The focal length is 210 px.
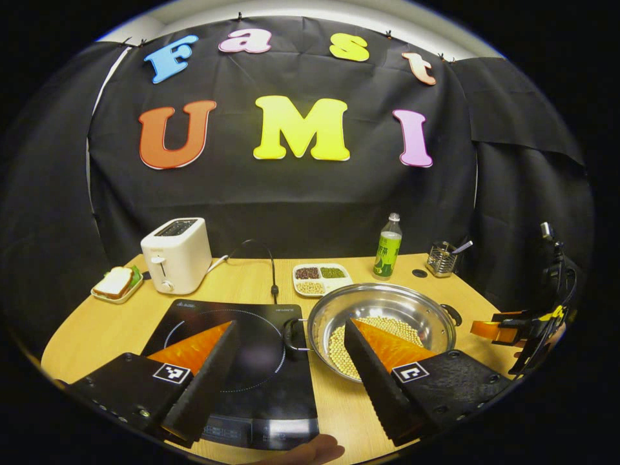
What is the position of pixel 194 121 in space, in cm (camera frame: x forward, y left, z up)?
(53.8, 39.5, 44.5)

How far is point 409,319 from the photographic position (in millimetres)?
330

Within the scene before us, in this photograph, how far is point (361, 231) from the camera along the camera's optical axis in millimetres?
780

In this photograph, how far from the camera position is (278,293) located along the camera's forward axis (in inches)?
18.35

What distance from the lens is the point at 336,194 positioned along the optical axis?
72.1 cm

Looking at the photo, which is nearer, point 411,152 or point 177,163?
point 177,163

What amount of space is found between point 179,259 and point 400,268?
60.7cm

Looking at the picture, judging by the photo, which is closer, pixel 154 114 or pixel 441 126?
pixel 154 114

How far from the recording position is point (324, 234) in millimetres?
767

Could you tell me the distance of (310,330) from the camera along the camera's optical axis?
264 mm

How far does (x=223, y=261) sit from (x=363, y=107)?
0.80 m

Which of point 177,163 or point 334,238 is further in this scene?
point 334,238

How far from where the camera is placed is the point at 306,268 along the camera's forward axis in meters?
0.58

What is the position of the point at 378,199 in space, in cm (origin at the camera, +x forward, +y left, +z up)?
(73.9, -26.0, 13.9)

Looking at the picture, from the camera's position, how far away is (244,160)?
629 millimetres

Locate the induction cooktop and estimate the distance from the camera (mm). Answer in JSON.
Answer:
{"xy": [246, 372], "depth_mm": 208}

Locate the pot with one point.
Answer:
[381, 326]

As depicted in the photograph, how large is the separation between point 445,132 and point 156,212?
4.005 ft

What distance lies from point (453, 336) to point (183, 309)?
18.97 inches
